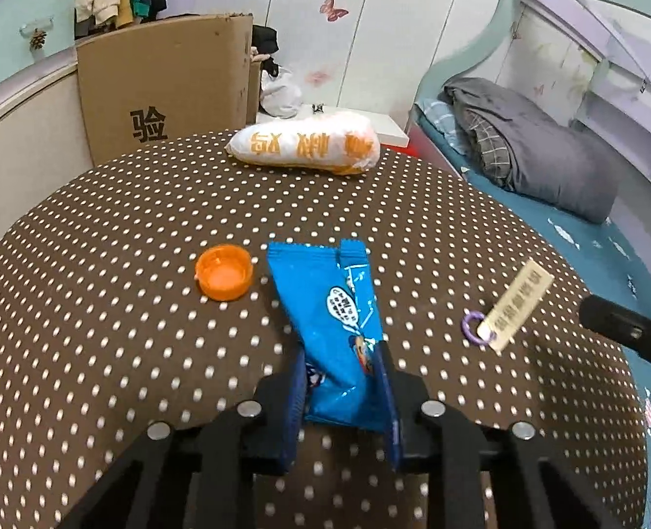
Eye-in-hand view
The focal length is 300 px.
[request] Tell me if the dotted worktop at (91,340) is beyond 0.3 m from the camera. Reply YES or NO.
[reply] NO
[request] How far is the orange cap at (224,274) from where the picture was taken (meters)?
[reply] 0.148 m
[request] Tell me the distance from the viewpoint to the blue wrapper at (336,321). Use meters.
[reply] 0.124 m
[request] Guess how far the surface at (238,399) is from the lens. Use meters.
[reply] 0.116 m
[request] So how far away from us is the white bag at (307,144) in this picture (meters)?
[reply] 0.218 m
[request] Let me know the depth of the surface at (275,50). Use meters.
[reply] 0.999 m
